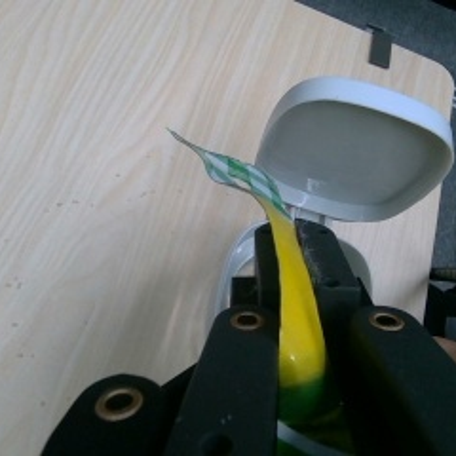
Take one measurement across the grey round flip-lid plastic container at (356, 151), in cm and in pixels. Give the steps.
Actual size ~ 7.4 cm
Edge pixels: (266, 126), (443, 177)
Apparent size = sqrt((443 - 266)**2 + (177 - 126)**2) = 184 px
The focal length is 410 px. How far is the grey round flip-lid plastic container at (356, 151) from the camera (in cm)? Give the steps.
Distance = focal length * actual size / apparent size = 410 * 7.4 / 184 = 16.5 cm
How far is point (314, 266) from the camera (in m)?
0.092
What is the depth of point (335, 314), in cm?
8.3
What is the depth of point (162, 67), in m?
0.350
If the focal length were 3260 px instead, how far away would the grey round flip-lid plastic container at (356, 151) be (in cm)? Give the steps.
Distance = focal length * actual size / apparent size = 3260 * 7.4 / 184 = 131.1 cm
